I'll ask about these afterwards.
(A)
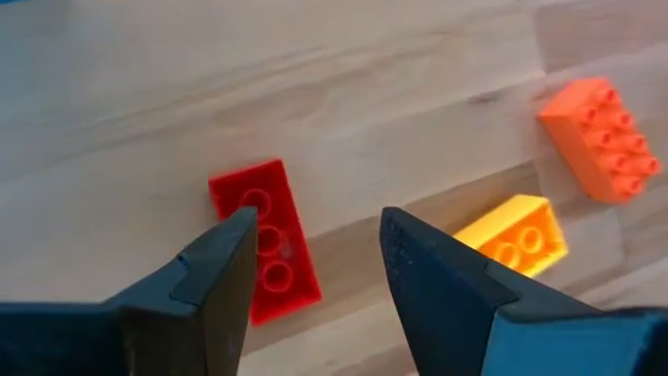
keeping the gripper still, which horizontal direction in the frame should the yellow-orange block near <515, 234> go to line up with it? left
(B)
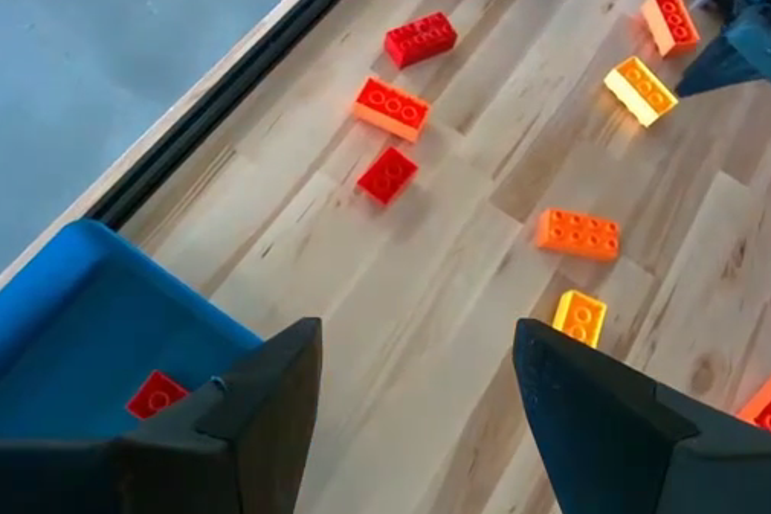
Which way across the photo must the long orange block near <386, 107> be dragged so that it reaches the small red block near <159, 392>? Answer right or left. left
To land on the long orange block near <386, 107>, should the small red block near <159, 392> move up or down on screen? up
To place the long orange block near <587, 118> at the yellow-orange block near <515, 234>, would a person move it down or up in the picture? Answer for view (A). down
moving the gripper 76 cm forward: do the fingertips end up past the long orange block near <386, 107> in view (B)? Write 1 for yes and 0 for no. 1
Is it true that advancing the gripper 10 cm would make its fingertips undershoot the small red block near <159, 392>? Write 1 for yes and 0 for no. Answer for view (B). 1
